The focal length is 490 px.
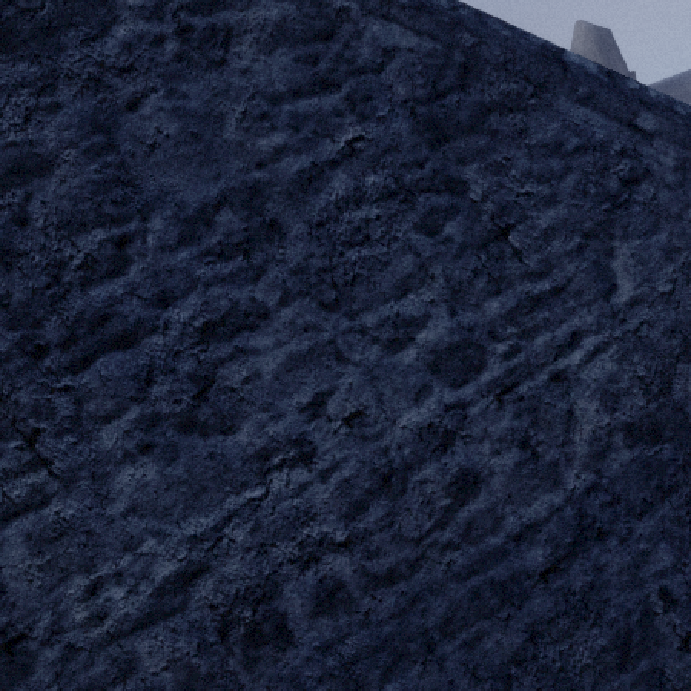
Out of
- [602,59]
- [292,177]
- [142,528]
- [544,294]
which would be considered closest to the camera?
[142,528]

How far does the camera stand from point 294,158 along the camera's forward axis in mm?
1880

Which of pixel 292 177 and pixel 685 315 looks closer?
pixel 292 177

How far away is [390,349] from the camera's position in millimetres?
1886

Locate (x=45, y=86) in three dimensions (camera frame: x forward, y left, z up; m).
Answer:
(1.76, 1.05, 0.91)

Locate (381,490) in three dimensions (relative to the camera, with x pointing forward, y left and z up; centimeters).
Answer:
(185, -14, -55)

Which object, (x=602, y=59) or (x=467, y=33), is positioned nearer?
(x=467, y=33)

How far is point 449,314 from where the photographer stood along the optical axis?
1934mm

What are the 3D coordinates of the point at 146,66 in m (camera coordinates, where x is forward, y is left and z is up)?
(1.82, 0.72, 1.02)

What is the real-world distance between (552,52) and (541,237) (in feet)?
2.86

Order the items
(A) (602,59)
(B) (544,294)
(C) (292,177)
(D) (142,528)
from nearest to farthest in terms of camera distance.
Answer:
(D) (142,528) → (C) (292,177) → (B) (544,294) → (A) (602,59)

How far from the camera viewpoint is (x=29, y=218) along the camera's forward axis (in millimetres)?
1716

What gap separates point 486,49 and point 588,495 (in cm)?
189

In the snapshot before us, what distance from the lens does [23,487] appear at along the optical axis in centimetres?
165

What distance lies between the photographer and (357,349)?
186cm

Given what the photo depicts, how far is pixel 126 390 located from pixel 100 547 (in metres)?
0.53

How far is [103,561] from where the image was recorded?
1.67 meters

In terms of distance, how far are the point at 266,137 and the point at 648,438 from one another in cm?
198

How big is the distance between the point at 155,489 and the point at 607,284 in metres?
1.95

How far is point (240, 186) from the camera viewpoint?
1.84m

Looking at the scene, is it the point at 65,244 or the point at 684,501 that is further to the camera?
the point at 684,501

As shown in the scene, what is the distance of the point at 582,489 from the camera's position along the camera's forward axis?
1.98m

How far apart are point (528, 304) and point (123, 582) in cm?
182
